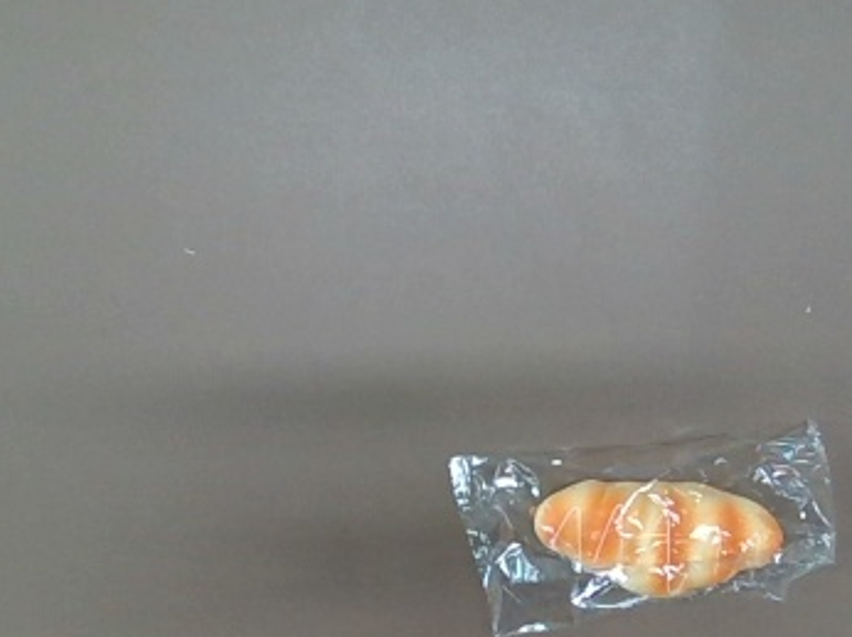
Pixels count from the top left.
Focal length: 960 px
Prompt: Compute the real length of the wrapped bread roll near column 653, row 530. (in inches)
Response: 5.2

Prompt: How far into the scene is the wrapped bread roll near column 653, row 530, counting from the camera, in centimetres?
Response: 50.3

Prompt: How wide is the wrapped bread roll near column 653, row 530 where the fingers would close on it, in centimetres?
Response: 6.1

